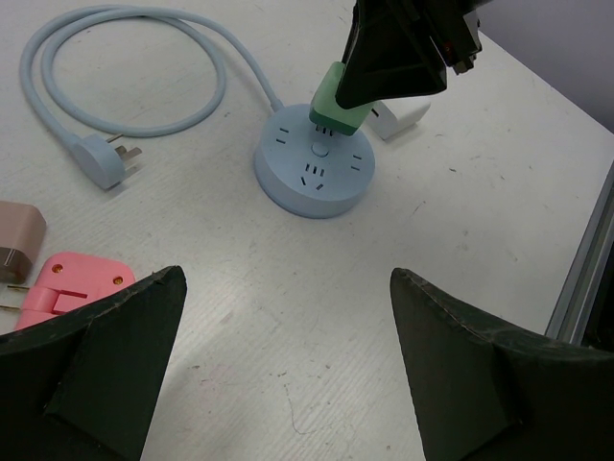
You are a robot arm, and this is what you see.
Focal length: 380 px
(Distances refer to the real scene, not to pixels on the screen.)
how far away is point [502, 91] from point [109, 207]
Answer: 48 centimetres.
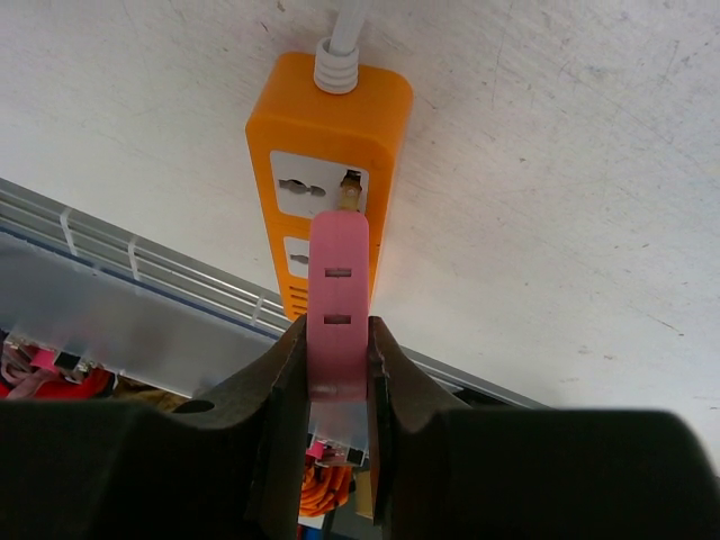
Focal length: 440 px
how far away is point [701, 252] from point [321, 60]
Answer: 17 centimetres.
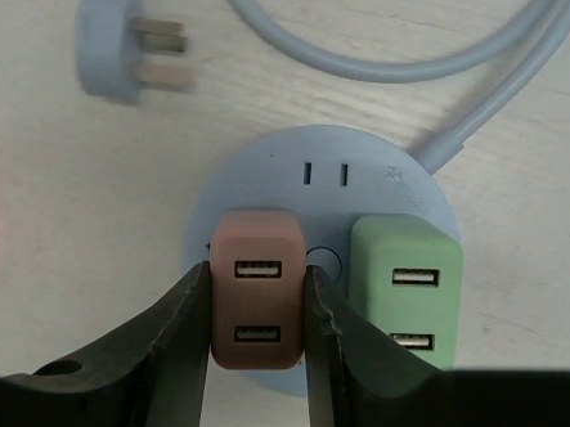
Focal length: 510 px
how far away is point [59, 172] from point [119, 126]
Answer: 3 centimetres.
